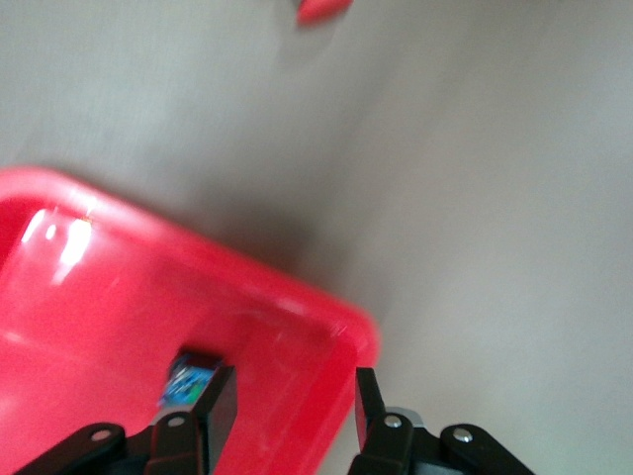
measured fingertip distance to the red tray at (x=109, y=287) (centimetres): 14.4
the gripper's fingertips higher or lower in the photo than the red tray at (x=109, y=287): lower
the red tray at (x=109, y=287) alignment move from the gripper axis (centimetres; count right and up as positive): [-12.0, 2.8]
